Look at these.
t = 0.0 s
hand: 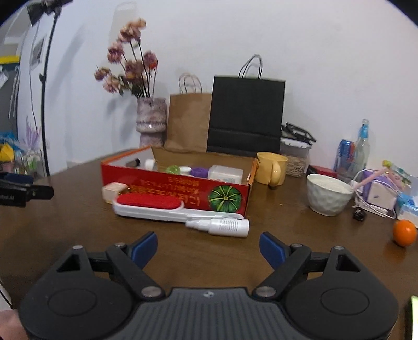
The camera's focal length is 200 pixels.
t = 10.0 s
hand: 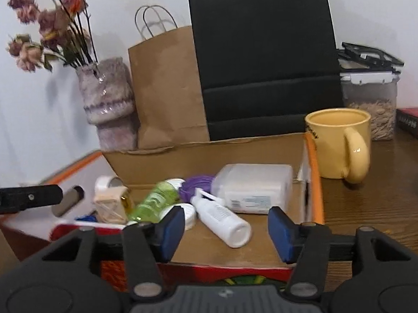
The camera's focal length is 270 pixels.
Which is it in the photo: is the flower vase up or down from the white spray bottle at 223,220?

up

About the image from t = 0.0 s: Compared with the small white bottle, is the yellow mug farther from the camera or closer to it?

farther

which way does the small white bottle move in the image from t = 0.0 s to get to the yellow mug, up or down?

up

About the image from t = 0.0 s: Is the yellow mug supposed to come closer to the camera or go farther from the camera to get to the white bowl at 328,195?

closer

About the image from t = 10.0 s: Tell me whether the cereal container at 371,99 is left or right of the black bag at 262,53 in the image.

right

